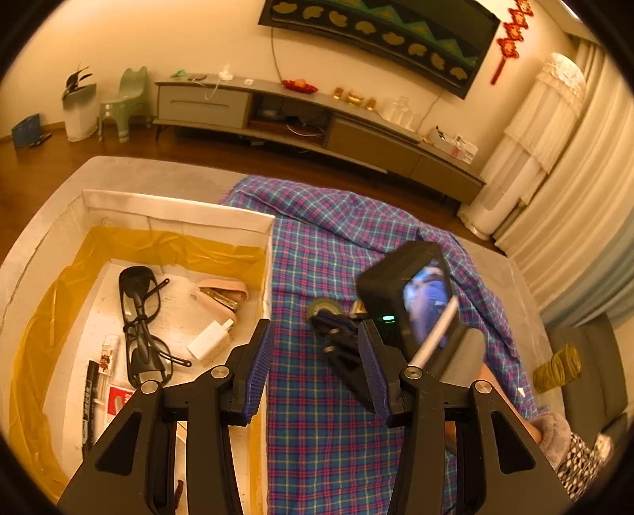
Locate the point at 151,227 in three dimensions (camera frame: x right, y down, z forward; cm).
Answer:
(-16.1, -3.5, 20.4)

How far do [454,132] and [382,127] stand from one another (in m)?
0.740

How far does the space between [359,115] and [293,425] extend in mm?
1408

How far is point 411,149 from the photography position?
1.246 meters

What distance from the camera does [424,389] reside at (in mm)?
65

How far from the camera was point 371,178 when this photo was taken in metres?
1.579

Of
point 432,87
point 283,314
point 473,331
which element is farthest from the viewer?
point 432,87

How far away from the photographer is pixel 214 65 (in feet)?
3.660

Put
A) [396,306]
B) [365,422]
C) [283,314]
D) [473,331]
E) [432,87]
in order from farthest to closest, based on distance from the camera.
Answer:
[432,87] > [283,314] > [365,422] > [473,331] > [396,306]

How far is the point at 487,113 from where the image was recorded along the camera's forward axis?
1240mm

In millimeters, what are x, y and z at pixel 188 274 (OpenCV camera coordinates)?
(-146, 14, 261)

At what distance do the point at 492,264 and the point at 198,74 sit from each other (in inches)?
72.42

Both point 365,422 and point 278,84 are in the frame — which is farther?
point 278,84

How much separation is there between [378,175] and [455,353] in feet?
5.532

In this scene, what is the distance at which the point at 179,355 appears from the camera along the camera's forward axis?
0.213 m

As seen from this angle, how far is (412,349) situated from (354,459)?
0.167 metres

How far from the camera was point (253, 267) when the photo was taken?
0.837ft

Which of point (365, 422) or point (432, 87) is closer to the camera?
point (365, 422)

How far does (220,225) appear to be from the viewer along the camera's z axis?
20.8 centimetres

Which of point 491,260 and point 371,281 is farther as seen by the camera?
point 491,260

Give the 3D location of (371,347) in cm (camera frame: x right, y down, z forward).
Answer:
(2.4, 3.5, 9.4)

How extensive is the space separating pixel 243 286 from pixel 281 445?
0.577 ft

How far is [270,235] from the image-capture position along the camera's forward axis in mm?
206
